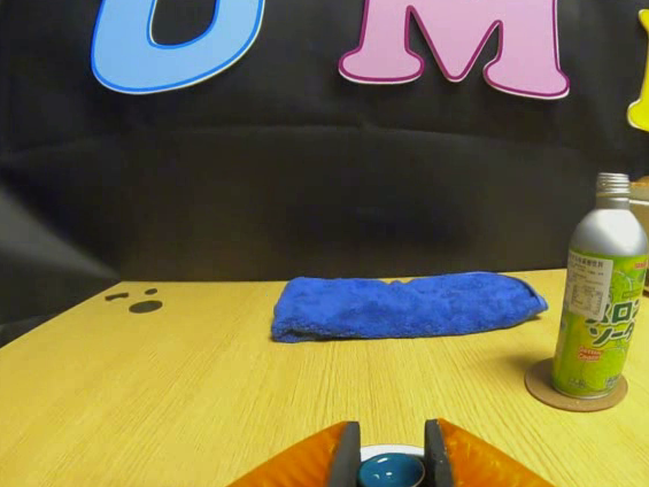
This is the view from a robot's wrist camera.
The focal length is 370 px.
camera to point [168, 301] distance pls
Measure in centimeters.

54.0 cm

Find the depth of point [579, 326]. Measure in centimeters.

20.8 cm

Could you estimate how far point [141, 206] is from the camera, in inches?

21.0 in

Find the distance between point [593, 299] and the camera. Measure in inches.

7.8 in

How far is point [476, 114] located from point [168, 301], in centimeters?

56.9 cm

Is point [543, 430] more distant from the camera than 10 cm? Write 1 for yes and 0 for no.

1

